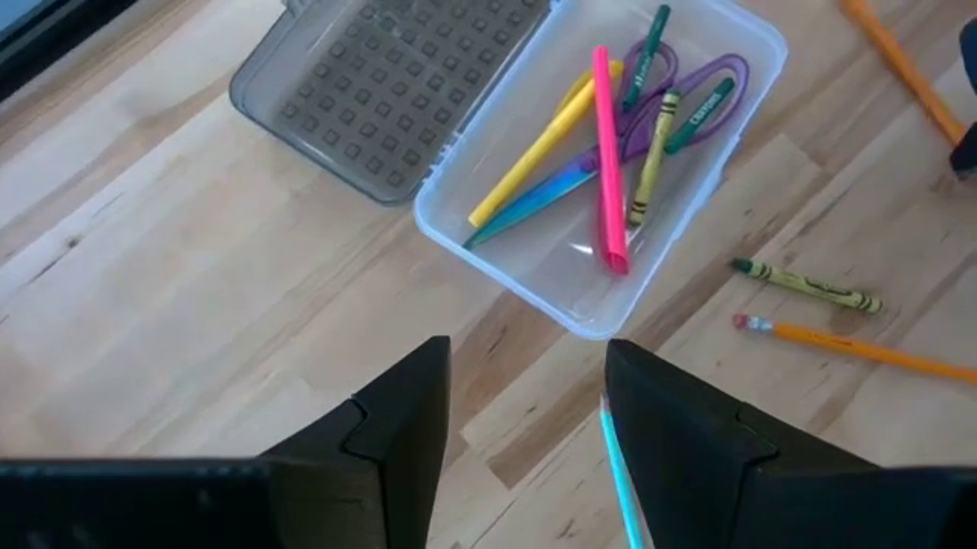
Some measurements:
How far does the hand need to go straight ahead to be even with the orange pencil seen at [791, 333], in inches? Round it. 7 in
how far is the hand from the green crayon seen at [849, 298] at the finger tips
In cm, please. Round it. 28 cm
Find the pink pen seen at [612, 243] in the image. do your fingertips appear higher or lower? lower
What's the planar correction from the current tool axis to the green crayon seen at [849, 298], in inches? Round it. 8 in right / 2 in down
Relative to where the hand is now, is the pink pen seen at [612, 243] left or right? right
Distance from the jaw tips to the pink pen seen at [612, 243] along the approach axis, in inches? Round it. 7 in
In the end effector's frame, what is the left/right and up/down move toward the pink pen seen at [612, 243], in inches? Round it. 2 in right / 1 in down
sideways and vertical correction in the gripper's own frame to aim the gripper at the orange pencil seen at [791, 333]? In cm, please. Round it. 17 cm right / 7 cm down
